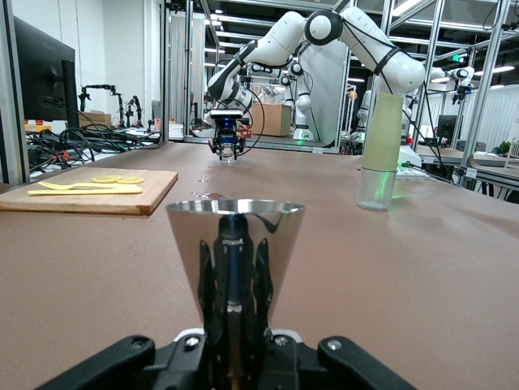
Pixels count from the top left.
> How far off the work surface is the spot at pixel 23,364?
0.0 cm
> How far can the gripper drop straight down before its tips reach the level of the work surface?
6.3 cm
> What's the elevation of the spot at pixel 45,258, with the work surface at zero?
0.0 cm
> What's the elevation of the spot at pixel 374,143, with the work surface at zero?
13.6 cm
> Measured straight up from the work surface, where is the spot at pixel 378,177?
6.8 cm
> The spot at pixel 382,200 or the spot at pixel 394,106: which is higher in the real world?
the spot at pixel 394,106
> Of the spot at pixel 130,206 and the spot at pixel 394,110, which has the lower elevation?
the spot at pixel 130,206
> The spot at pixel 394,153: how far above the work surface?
12.0 cm
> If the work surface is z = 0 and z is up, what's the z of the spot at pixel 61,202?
1.5 cm
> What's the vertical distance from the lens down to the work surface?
16.4 cm
